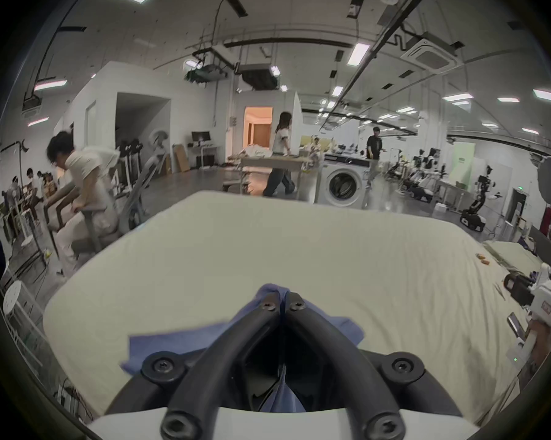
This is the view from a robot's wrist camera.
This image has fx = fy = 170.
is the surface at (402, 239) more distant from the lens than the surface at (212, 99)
Nope
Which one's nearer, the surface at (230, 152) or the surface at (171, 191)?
The surface at (171, 191)
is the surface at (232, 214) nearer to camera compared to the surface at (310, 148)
Yep
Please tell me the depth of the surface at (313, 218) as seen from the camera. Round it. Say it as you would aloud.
Eighty-four centimetres
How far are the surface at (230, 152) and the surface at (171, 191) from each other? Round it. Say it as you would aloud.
Four hundred thirteen centimetres
